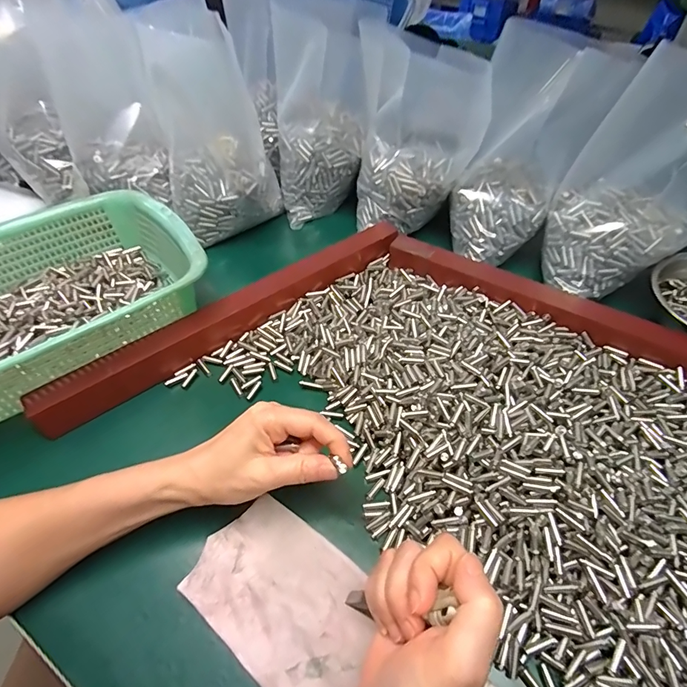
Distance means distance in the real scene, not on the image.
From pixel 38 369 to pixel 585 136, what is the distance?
0.517 m

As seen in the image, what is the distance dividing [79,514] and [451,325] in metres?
0.329

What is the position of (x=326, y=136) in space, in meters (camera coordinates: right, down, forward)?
(-0.020, -0.252, 0.506)

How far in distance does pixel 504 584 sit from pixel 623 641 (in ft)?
0.229

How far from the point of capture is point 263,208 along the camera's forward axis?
0.524 meters

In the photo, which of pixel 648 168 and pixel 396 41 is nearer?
pixel 648 168

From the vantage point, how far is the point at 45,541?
0.255m

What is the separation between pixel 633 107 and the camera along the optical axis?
0.355m

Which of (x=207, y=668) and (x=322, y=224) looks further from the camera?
(x=322, y=224)

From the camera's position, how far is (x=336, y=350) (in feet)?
1.301

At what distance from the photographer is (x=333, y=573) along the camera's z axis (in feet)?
0.933

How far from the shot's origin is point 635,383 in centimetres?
36.8

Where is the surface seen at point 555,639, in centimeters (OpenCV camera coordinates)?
(13.1, 18.3, 25.1)

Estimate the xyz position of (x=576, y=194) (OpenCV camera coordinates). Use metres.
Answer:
(0.240, -0.154, 0.426)

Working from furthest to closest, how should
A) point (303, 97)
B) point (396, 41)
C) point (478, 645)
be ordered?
point (303, 97), point (396, 41), point (478, 645)

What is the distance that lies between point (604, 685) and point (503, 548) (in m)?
0.086

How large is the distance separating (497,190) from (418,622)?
41.7 cm

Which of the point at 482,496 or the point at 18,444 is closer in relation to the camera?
the point at 482,496

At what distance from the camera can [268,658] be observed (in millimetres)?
256

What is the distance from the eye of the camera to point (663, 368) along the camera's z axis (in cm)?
37.5

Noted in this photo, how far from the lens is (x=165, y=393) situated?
0.388 metres

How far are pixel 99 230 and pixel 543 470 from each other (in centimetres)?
52.3

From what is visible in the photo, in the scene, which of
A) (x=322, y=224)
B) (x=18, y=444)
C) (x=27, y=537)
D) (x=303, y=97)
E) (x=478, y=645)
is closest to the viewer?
(x=478, y=645)
